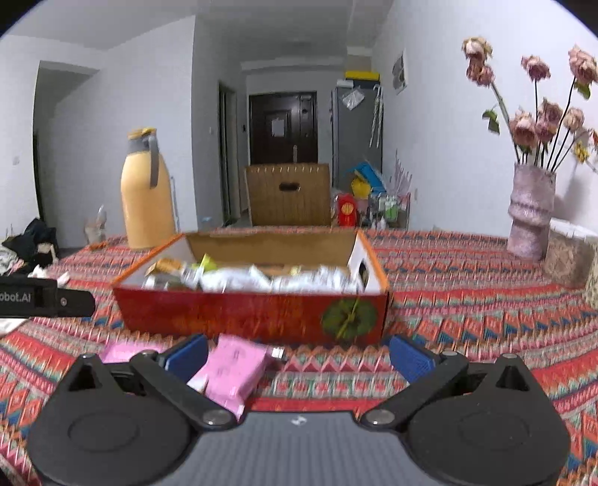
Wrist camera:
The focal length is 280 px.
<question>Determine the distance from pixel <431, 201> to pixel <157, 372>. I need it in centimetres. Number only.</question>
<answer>176.2</answer>
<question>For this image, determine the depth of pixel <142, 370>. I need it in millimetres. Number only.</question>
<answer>72</answer>
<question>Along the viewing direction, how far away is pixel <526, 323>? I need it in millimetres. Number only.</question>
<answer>297</answer>
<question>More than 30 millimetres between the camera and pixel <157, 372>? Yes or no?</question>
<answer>Yes.</answer>
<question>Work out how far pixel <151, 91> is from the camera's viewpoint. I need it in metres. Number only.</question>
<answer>2.223</answer>
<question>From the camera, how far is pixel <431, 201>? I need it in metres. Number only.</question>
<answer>1.548</answer>
